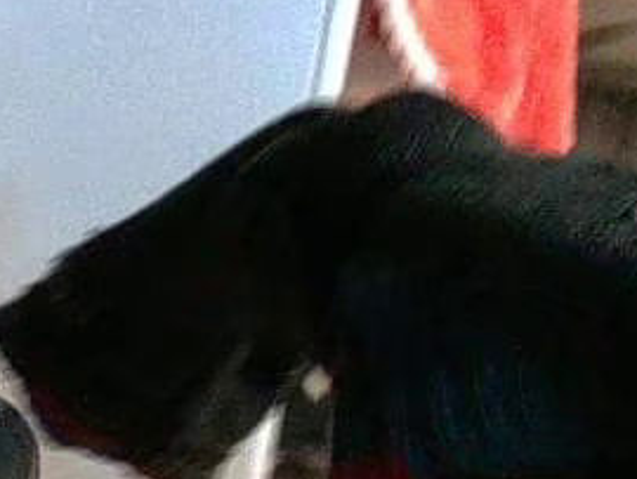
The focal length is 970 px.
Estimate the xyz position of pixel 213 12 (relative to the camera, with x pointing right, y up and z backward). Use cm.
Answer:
(-3.5, 7.3, -32.3)

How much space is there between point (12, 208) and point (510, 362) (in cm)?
23.8

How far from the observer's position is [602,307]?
0.097 m

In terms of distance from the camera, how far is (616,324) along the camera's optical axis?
0.096m

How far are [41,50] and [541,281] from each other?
243mm

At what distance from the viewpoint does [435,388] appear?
0.106 meters

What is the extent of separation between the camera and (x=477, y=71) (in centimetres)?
40.5

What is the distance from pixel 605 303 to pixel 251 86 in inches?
9.60

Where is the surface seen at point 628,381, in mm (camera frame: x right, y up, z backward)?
(30, -14, -96)

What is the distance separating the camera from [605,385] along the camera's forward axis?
0.097 metres

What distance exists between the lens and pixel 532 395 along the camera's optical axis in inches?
3.96

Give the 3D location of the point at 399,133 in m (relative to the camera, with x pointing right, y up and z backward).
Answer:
(0.010, 0.013, -0.124)

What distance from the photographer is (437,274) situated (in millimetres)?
108

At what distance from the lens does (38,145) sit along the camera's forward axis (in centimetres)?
30.9

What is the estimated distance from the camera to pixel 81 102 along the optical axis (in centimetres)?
31.2
